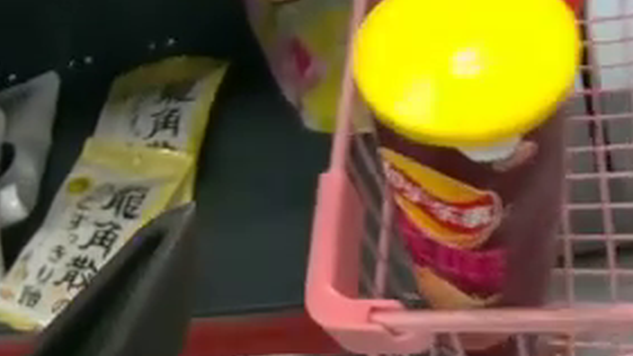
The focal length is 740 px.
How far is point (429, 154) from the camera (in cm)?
21.6
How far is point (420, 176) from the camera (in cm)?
22.9
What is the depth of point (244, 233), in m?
0.61
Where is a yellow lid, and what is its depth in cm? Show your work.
Position in the image: (467, 41)
Edges: (354, 57), (577, 57)
Apparent size = 577 − 354 = 223 px
Real size ≈ 6.5 cm
Distance = focal length × real size ÷ apparent size = 740 × 6.5 ÷ 223 = 21.6 cm
